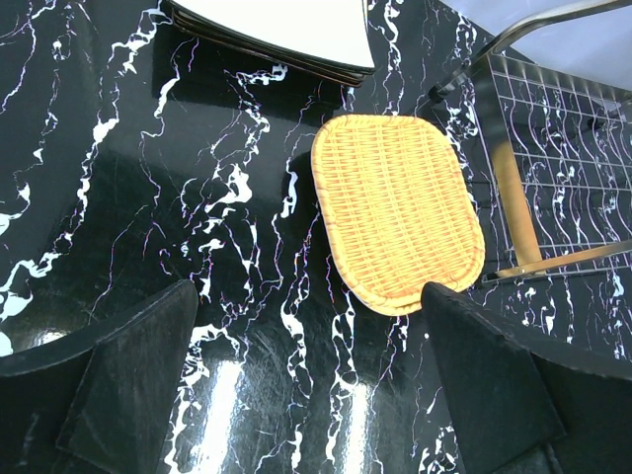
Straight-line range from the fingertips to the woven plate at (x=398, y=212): 28.9 cm.
